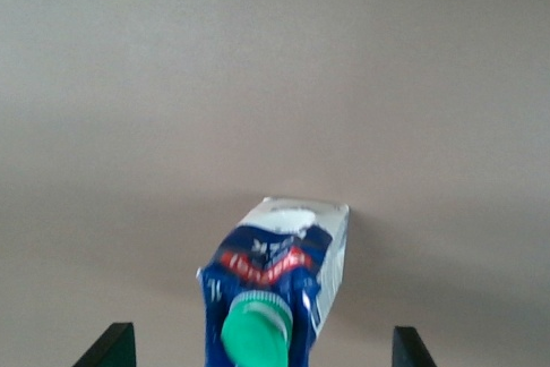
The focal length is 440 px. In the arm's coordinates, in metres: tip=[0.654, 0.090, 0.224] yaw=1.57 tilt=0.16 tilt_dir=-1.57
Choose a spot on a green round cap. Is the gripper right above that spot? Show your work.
Green round cap: pixel (257, 323)
Going straight down, the gripper lands at: (284, 300)
Offset right in the image ≈ -0.010 m
Offset up in the image ≈ -0.006 m
Image right, in the arm's axes = (cos(yaw), sin(yaw)) = (cos(1.57), sin(1.57)) = (0.001, 1.000)
Image up, in the arm's axes = (-sin(yaw), cos(yaw)) = (-1.000, 0.001)
Move = offset right × image right + offset up × image up = -0.010 × (0.001, 1.000) + (-0.006) × (-1.000, 0.001) = (0.006, -0.010) m
New position = tip + move = (0.654, 0.090) + (0.006, -0.010) = (0.660, 0.080) m
Length of the move = √(0.006² + (-0.010)²) = 0.012 m
Lined up (within 0.02 m)? 0.012 < 0.02, so yes
